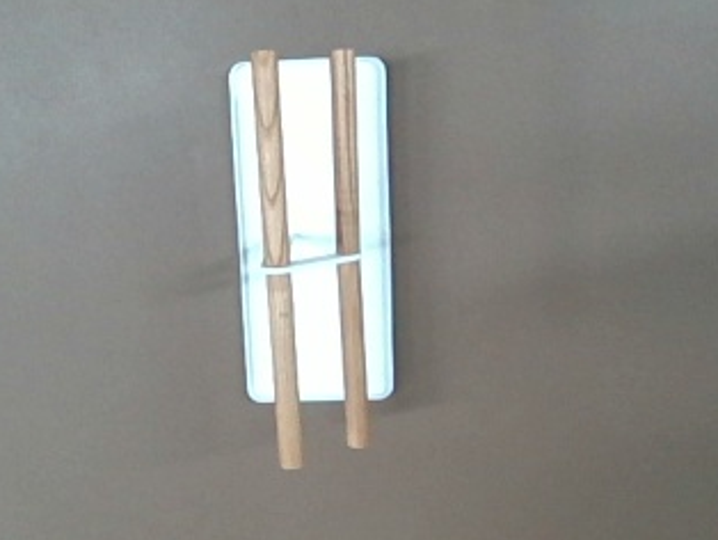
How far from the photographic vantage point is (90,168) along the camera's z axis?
619mm

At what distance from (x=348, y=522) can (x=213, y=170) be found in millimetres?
281

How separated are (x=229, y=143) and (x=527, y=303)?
0.238 metres

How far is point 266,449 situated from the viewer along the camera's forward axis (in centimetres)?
65.6

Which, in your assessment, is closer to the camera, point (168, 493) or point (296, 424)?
point (296, 424)

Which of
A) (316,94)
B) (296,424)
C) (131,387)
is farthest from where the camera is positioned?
(131,387)

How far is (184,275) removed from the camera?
0.633 meters

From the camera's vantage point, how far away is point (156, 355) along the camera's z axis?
2.111 feet

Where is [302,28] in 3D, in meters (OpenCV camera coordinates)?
(-0.038, -0.163, 0.603)

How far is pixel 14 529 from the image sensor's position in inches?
26.26

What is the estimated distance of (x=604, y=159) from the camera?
0.619 m

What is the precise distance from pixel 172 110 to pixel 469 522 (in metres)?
0.372

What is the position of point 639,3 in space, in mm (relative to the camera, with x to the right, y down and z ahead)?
(186, -178, 601)

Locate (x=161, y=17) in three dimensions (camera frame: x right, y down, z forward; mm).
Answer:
(-135, -171, 601)

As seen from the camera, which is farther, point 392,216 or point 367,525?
point 367,525

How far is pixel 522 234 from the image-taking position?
62.8cm

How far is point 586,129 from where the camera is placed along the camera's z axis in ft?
2.021

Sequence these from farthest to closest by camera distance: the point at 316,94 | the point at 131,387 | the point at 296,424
the point at 131,387, the point at 316,94, the point at 296,424

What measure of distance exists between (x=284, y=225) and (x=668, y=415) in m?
0.333

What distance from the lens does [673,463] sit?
0.658 meters

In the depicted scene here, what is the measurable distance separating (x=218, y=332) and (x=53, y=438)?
0.495 ft

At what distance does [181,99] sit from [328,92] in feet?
0.336

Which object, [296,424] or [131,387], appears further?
[131,387]
